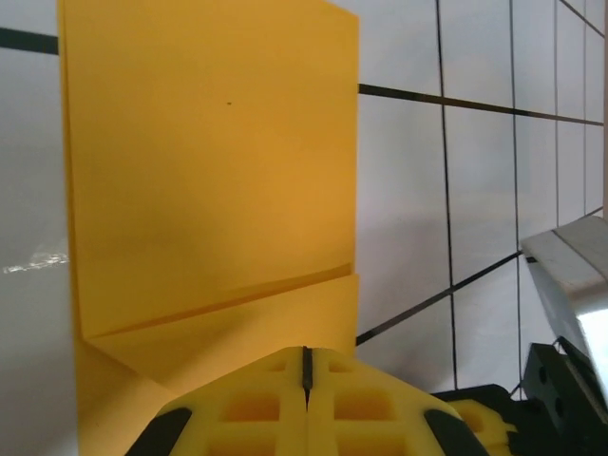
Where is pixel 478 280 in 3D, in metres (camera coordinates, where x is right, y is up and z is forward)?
(0.107, -0.031, 0.227)

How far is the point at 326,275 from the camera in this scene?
139 millimetres

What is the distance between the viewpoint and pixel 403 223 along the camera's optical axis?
0.562 feet

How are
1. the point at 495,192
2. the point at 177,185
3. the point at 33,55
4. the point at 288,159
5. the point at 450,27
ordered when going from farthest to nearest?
the point at 495,192, the point at 450,27, the point at 288,159, the point at 177,185, the point at 33,55

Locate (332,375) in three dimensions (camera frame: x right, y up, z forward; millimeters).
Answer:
(6, -29, 76)

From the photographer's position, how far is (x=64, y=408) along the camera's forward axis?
0.276ft

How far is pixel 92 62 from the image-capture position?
8.6 cm

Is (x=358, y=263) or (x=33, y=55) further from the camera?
(x=358, y=263)

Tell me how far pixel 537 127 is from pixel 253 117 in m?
0.269

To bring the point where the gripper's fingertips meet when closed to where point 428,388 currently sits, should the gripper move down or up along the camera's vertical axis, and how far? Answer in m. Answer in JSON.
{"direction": "down", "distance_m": 0.047}

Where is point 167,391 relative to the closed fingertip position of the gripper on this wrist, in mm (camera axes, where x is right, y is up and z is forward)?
(-37, -9, 6)

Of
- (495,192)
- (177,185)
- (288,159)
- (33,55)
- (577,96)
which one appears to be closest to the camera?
(33,55)

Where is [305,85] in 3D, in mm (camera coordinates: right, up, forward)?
(1, 50, 129)

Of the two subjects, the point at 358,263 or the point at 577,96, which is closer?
the point at 358,263

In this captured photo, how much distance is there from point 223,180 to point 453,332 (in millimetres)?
162

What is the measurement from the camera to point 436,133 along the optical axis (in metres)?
0.189

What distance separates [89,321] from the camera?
0.087 m

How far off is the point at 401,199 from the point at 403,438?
124mm

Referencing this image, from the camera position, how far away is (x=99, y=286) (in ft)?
0.290

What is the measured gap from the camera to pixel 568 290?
0.309 feet

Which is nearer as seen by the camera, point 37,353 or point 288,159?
point 37,353

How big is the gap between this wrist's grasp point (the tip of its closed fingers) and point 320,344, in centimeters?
4.5

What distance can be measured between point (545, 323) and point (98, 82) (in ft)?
1.202

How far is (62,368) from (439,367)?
17.6cm

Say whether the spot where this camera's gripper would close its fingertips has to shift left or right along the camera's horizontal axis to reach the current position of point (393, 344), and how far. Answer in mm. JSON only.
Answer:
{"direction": "right", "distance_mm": 40}

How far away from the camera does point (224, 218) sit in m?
0.110
